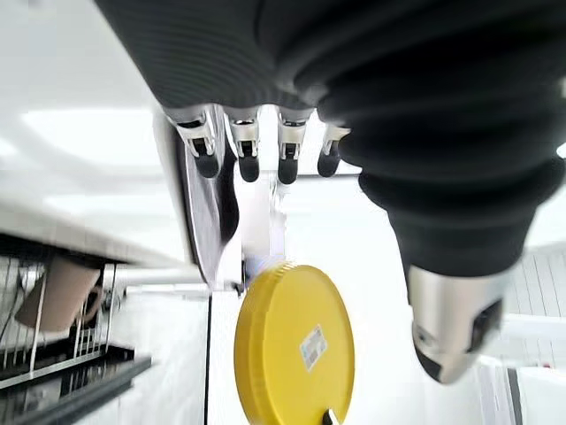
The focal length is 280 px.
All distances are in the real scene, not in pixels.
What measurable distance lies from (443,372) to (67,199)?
0.723ft

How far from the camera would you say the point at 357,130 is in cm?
6.5

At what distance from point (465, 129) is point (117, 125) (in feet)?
0.519

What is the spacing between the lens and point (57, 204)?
0.172 metres

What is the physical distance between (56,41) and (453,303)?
0.155m

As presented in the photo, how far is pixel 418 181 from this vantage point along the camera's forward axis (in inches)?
2.46

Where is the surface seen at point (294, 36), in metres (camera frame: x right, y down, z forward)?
(0.001, -0.038, 0.055)

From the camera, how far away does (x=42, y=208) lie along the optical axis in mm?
168

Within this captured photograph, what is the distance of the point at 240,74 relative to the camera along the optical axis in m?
0.074

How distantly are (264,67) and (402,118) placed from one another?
36 millimetres

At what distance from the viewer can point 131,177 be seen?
0.622 ft

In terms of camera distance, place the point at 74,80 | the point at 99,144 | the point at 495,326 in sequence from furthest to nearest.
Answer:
the point at 99,144 → the point at 74,80 → the point at 495,326

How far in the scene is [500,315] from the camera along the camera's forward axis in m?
0.081

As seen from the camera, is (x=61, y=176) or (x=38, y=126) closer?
(x=38, y=126)

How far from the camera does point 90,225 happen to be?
21.6cm

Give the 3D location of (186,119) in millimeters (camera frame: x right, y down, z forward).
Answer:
(-38, -40, 101)

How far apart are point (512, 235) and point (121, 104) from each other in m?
0.163

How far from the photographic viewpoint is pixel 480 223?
0.060 meters

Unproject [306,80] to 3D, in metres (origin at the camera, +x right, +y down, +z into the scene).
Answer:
(0.004, -0.035, 0.064)

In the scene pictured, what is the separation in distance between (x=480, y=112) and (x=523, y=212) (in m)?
0.023

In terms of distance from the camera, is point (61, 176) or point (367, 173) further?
point (61, 176)

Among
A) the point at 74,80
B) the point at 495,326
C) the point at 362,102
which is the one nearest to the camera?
the point at 362,102

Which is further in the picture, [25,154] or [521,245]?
[25,154]
